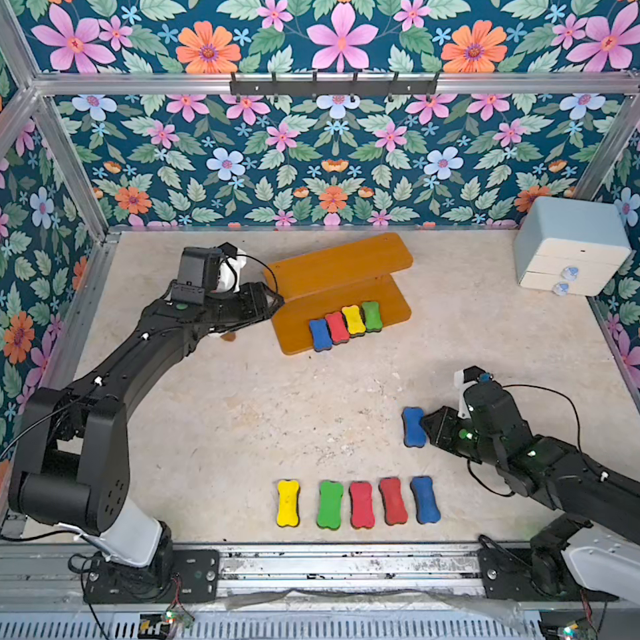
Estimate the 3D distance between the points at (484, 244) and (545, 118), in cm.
32.4
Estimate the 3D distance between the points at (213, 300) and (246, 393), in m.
0.275
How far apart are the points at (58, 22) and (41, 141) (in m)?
0.253
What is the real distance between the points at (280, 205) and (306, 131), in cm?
22.2
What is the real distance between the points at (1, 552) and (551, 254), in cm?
114.3
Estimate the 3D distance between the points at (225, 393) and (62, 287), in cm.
47.6
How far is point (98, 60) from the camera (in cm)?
93.0
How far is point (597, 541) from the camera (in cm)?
62.0
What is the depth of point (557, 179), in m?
1.157
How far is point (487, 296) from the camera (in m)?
1.101
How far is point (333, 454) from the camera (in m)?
0.877
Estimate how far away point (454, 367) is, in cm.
99.0
